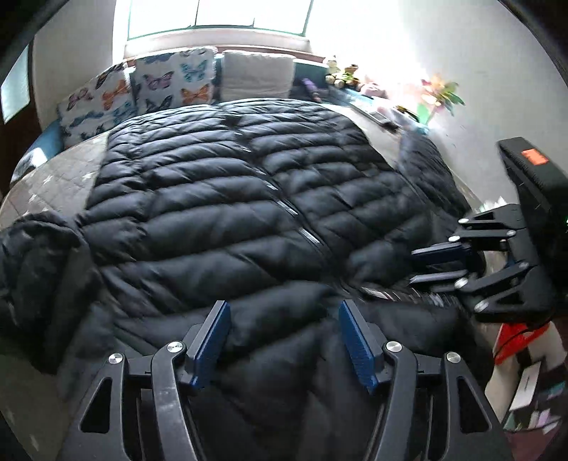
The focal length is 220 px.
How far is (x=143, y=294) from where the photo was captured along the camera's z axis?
0.437 ft

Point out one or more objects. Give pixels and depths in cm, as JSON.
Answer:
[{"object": "large black puffer jacket", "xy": [231, 184], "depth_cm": 22.3}, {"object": "plain cushion", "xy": [256, 74], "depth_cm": 150.8}]

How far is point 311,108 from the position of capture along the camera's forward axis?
1.329 ft

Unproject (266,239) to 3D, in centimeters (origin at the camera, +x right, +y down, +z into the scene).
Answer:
(-1.5, 0.0, 19.0)

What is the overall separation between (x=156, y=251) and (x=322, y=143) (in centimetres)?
27.6

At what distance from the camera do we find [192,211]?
190 millimetres

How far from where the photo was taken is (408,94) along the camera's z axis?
149.7 centimetres

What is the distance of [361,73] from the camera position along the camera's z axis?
185.8 centimetres

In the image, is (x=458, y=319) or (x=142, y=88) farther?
(x=142, y=88)

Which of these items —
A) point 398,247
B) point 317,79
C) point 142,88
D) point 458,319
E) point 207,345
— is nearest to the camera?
point 207,345

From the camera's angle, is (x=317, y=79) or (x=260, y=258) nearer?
(x=260, y=258)

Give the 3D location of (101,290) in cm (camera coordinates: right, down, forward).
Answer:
(-14.8, 4.2, 12.6)

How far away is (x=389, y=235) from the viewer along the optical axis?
0.212m

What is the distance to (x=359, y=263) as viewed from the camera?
0.617 feet

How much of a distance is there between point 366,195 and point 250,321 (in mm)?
194

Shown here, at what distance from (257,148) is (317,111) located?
0.673 ft

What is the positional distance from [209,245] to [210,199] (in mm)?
55

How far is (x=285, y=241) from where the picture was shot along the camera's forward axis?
0.191 metres
